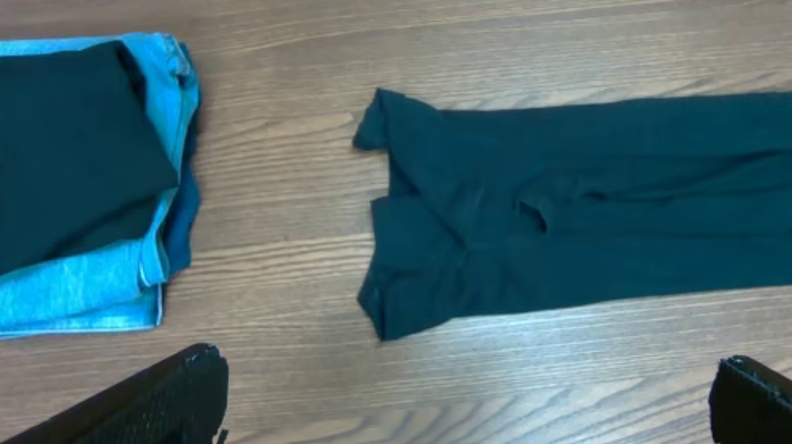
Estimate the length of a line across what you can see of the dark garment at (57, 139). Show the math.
Actual size ≈ 15.0 cm
Edge pixels: (46, 55), (73, 252)
Apparent size = √((73 − 46)² + (252 − 55)²) = 199 px
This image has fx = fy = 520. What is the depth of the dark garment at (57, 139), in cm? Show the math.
Distance = focal length × actual size ÷ apparent size = 520 × 15.0 ÷ 199 = 39.2 cm
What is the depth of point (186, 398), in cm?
8.3
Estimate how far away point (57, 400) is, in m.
0.45
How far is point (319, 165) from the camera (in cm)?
50.3
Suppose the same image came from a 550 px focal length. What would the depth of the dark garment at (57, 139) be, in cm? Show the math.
Distance = focal length × actual size ÷ apparent size = 550 × 15.0 ÷ 199 = 41.5 cm
